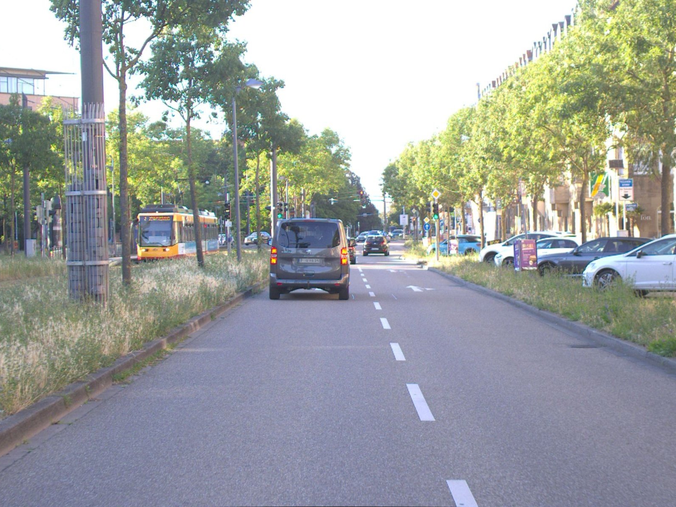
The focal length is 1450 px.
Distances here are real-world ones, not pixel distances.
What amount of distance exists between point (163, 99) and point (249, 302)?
29.9ft

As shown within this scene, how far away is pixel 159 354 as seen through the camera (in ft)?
57.1

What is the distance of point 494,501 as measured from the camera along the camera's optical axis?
8222mm

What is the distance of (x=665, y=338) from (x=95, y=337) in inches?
313

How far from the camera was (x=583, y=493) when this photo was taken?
8.70m

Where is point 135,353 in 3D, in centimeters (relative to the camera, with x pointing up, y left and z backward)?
(-112, 227, -1627)

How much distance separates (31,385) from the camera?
11.4 metres

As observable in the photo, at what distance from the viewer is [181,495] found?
833 cm

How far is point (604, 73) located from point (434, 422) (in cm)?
2510

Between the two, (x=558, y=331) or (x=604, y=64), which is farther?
(x=604, y=64)

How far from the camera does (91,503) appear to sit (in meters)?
8.12

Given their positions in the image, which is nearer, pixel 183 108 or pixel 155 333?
pixel 155 333

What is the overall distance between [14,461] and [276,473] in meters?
1.80

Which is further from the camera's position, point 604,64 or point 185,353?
point 604,64

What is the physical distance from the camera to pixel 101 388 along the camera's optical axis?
13.4 metres

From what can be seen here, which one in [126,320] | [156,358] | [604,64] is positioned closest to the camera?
[156,358]

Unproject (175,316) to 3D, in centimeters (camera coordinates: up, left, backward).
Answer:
(-84, 219, -1961)

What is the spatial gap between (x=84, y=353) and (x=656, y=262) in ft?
67.0

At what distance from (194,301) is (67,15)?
210 inches

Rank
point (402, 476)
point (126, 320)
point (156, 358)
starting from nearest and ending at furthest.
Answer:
point (402, 476) → point (156, 358) → point (126, 320)

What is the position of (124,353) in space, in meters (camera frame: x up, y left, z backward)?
(-1.08, 2.34, -15.79)

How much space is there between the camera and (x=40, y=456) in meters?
9.80

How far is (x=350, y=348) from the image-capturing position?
19550 millimetres
